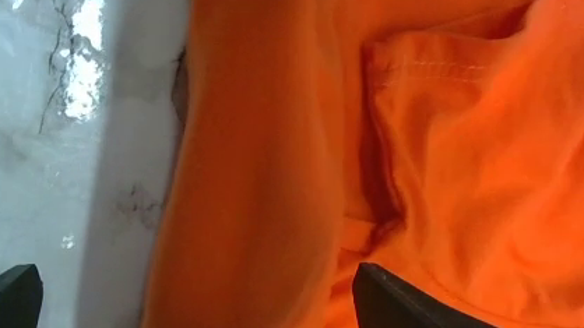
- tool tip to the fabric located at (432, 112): 125 mm.
